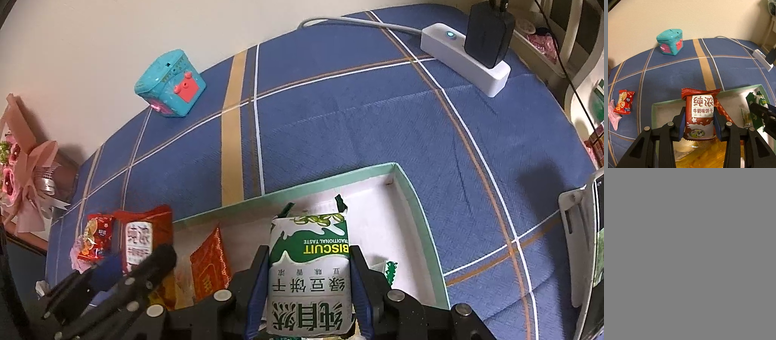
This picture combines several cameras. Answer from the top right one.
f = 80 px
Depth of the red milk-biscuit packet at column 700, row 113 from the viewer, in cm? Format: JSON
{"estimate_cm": 9.9}

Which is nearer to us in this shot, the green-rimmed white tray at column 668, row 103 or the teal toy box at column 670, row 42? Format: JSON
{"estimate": "green-rimmed white tray"}

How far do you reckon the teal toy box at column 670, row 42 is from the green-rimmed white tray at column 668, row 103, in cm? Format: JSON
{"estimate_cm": 18.9}

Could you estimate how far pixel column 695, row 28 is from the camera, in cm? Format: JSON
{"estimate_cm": 30.0}

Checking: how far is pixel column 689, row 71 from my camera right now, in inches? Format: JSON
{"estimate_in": 9.0}

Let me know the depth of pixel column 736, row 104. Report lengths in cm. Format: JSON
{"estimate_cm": 16.9}

